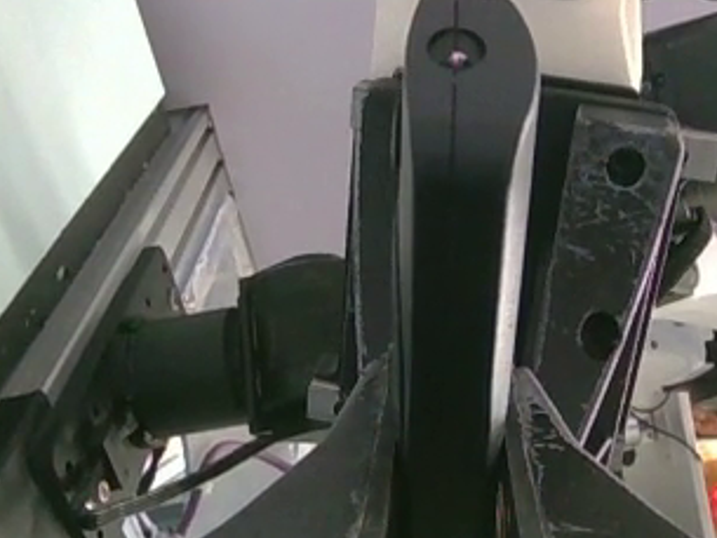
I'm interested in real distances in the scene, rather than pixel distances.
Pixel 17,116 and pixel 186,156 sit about 0.233m from each other.
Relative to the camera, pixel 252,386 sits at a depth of 0.463m.
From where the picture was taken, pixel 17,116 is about 0.451m away.
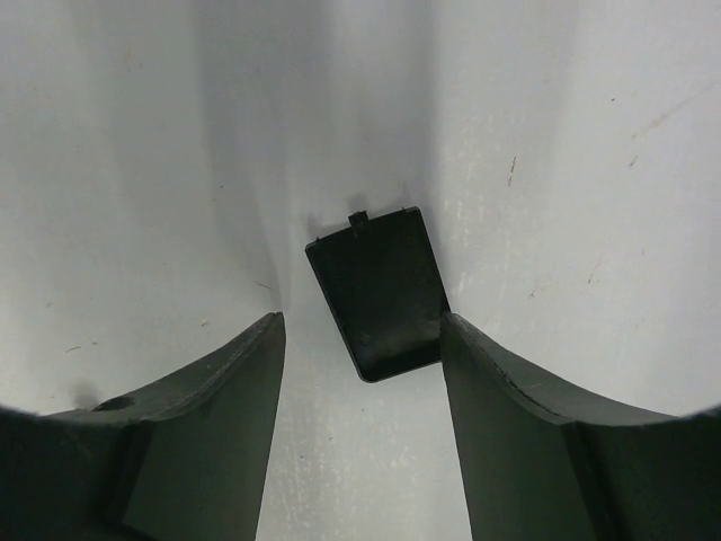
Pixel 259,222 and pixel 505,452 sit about 0.099m from each other.
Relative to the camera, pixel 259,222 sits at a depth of 0.143m.
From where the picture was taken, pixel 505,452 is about 0.082m away.
